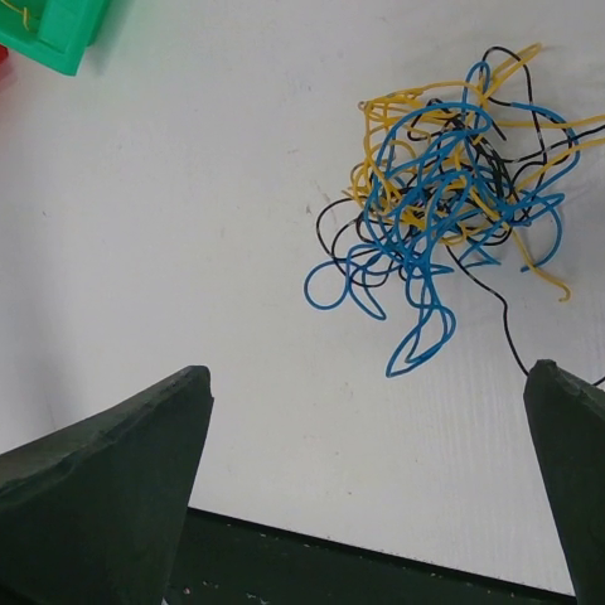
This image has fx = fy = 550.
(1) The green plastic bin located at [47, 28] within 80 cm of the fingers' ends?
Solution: Yes
